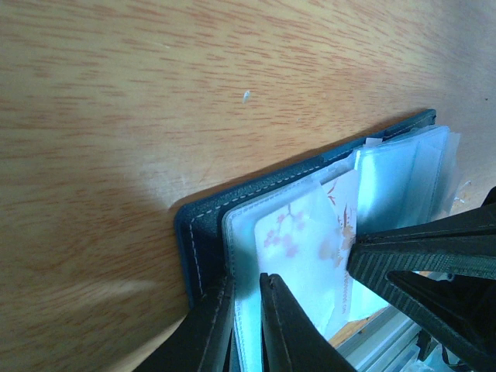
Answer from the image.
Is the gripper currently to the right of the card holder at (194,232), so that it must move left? Yes.
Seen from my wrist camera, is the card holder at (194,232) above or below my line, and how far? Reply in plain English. 2.5cm up in the tool frame.
